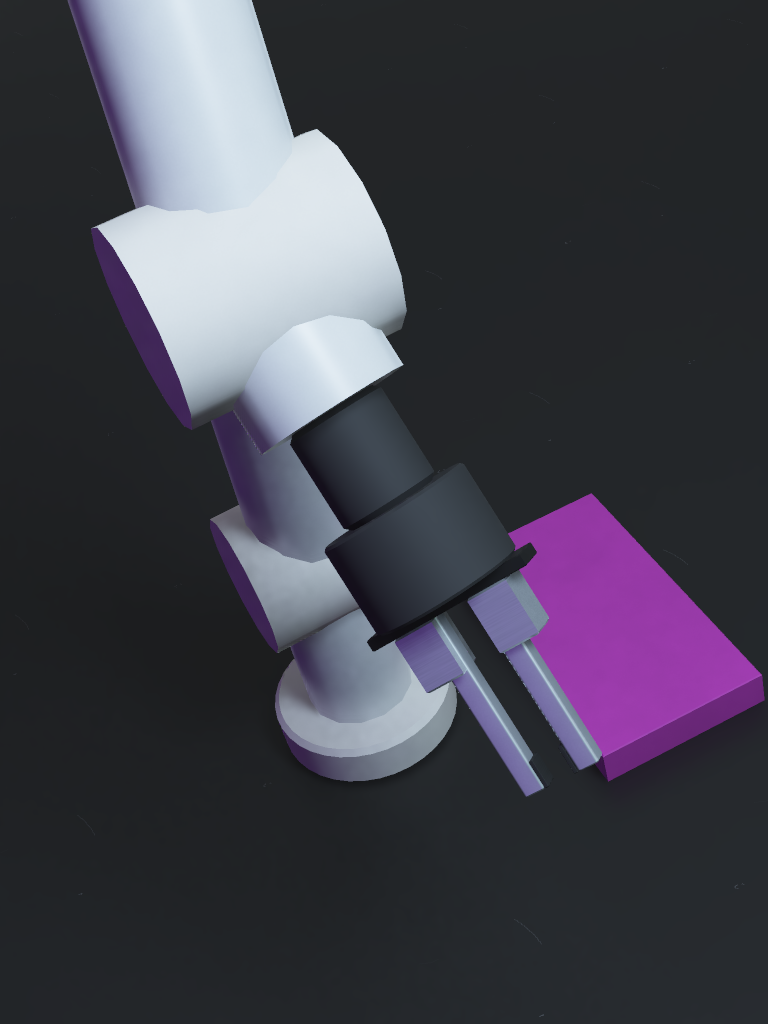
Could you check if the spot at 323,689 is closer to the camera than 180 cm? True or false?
true

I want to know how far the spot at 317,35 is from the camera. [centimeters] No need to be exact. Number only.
208

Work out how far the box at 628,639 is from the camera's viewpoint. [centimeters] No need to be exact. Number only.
116

